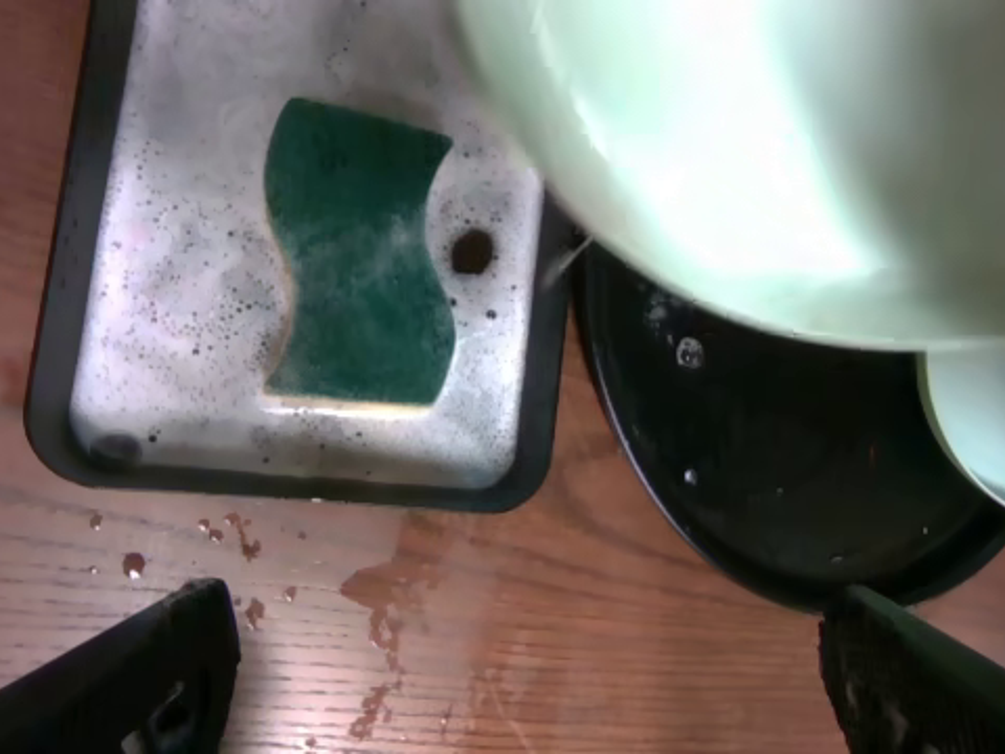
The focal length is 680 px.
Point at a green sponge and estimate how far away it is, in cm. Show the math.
Location: (354, 258)
Edge pixels: (357, 112), (363, 401)
Size in the image = √((363 - 357)² + (401 - 112)²) = 289 px
Physical size ≈ 11.8 cm
Distance = focal length · physical size / size in the image = 680 · 11.8 / 289 = 27.8 cm
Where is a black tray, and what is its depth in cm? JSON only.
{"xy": [758, 472], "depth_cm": 36.3}
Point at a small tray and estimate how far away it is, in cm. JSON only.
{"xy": [65, 359], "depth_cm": 24.7}
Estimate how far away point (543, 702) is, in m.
0.327
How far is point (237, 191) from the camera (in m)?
0.271
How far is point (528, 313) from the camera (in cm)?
31.2
